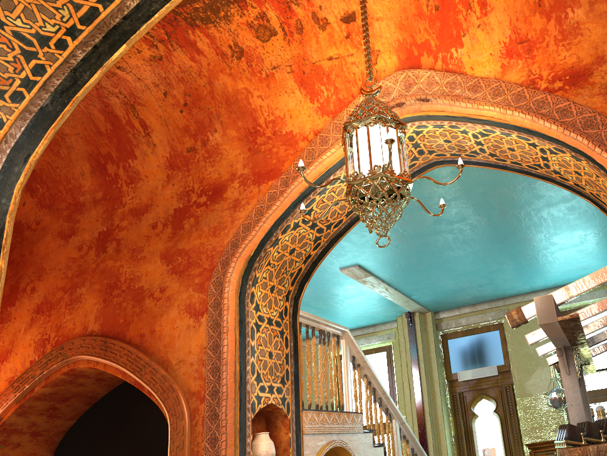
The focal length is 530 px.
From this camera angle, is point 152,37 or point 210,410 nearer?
point 210,410

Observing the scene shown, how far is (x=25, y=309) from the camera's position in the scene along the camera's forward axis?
6742mm

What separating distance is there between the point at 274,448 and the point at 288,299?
159 cm

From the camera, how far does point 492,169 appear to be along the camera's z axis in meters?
5.56

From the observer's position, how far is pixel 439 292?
10.6 m

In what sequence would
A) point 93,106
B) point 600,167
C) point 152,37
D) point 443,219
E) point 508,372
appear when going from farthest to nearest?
point 508,372
point 443,219
point 93,106
point 152,37
point 600,167

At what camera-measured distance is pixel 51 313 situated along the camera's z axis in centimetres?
650

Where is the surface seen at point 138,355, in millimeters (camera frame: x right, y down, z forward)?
(-1539, 1246, 5601)

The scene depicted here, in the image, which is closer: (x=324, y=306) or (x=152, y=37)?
(x=152, y=37)

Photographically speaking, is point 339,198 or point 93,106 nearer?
point 339,198

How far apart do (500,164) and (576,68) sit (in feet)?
4.40

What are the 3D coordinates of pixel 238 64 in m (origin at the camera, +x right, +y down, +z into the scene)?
(-0.61, -1.56, 5.53)

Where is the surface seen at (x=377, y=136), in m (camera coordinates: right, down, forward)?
(0.49, -0.63, 3.70)

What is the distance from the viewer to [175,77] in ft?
19.0

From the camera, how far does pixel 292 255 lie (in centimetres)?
589

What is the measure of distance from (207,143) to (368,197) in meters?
2.82

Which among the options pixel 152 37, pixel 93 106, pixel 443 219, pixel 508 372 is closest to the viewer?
pixel 152 37

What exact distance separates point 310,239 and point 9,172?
9.56 feet

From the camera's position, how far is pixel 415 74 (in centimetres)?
486

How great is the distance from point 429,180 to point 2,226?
424 centimetres

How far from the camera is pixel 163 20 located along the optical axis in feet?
17.2

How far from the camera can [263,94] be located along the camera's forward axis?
5.58 m

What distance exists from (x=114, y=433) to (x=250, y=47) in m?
4.47
